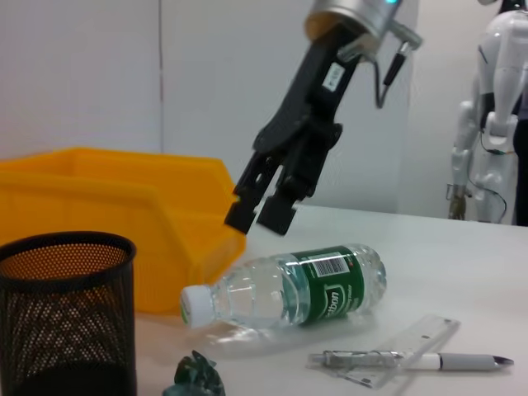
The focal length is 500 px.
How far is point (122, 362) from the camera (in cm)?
30.4
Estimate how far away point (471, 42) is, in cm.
226.2
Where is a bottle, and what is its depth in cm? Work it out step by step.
Location: (303, 288)
Opposite edges: (181, 306), (385, 275)
Size in pixels = √((385 − 181)² + (306 − 275)²) = 206 px
Real size ≈ 17.5 cm
Distance = focal length × real size ÷ size in pixels = 500 × 17.5 ÷ 206 = 42.5 cm
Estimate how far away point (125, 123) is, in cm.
73.2
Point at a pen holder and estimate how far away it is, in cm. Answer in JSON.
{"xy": [67, 282], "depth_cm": 26.3}
